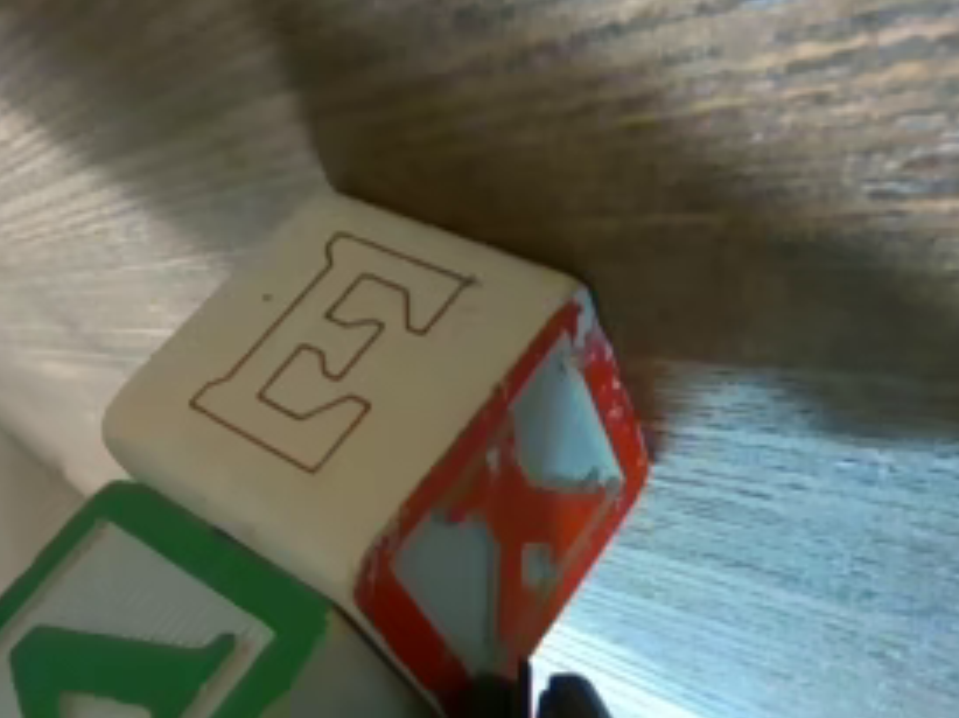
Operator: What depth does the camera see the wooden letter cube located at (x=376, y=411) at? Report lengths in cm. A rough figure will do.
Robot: 8 cm.
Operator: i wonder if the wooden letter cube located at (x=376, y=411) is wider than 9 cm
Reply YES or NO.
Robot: NO.
